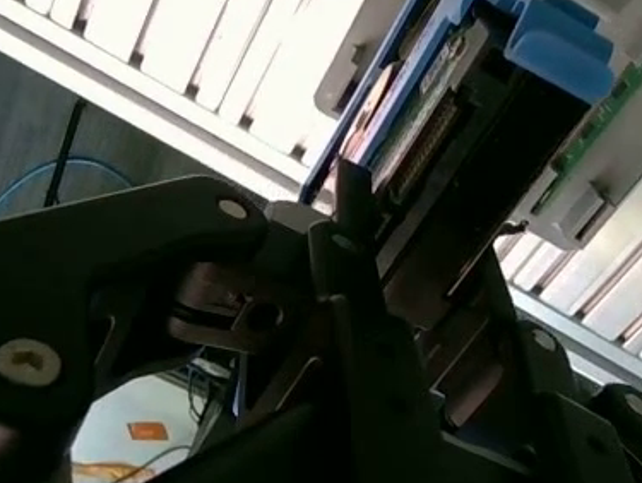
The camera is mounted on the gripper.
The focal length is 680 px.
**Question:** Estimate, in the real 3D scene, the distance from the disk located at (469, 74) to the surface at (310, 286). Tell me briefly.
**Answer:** Estimated: 52 millimeters.

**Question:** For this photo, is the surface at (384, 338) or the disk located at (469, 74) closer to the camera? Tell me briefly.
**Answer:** Pretty sure it's the surface at (384, 338).

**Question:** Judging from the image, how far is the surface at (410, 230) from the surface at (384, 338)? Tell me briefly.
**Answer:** Roughly 44 millimeters in a straight line.

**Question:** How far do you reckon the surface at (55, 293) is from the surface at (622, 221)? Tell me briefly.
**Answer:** The distance is about 441 millimeters.

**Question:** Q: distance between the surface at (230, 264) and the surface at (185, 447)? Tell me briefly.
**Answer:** That's roughly 1567 millimeters.

